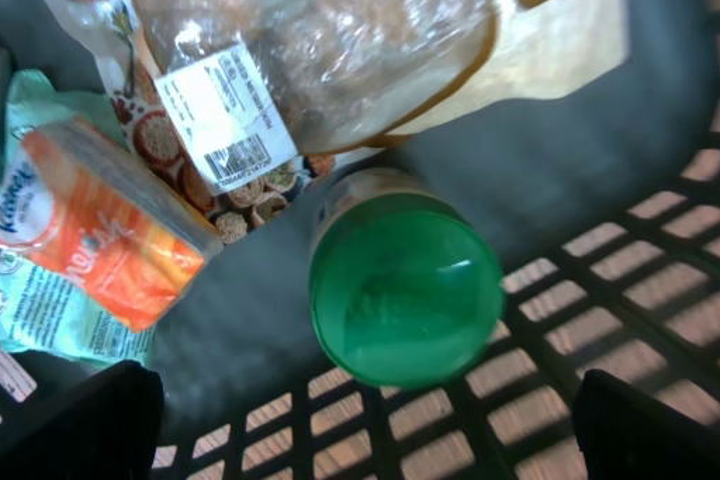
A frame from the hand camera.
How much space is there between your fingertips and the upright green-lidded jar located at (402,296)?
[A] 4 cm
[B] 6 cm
B
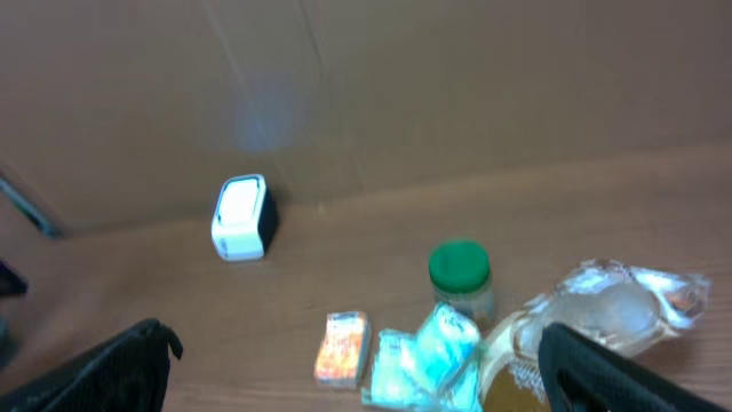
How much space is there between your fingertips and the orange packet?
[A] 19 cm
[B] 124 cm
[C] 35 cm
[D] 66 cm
C
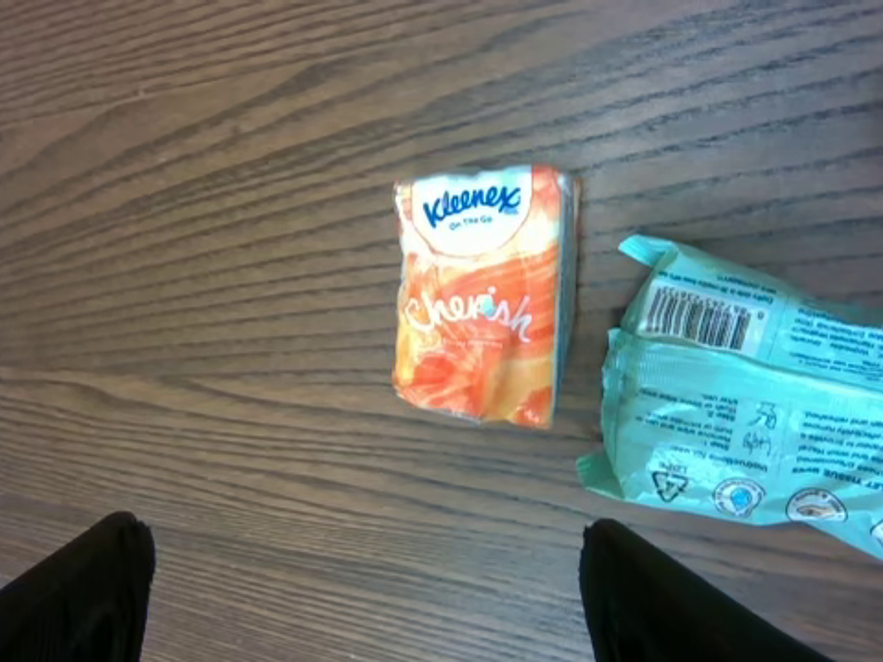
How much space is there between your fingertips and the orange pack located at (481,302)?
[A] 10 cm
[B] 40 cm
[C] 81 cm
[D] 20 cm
A
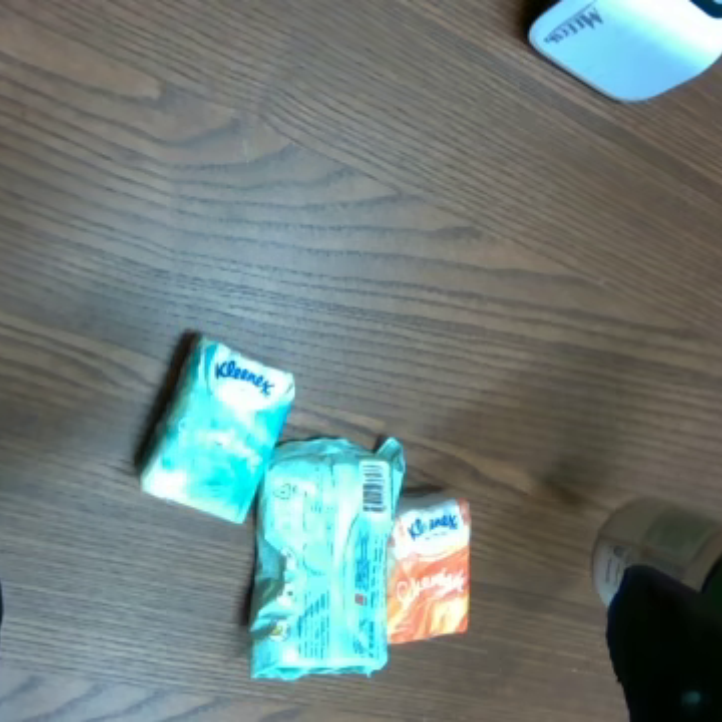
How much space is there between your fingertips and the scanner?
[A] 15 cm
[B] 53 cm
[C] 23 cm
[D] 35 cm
D
